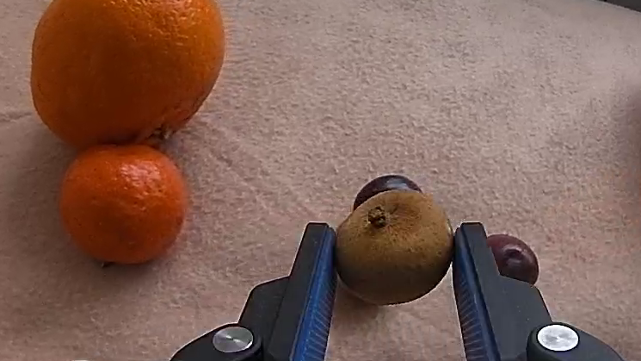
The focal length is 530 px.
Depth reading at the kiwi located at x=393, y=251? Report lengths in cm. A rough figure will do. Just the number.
11
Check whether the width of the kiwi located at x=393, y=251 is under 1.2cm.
No.
